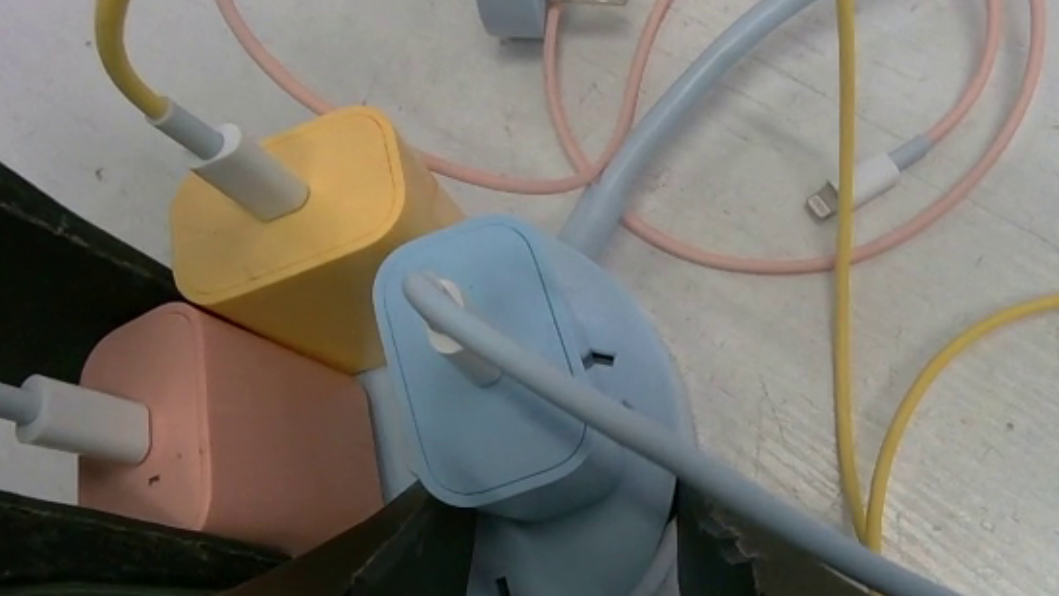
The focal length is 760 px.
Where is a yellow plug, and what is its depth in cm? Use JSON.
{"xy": [292, 276], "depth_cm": 11.8}
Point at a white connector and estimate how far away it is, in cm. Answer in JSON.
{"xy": [874, 176], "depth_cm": 16.4}
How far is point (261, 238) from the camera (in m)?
0.12
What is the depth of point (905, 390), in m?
0.16
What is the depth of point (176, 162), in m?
0.20
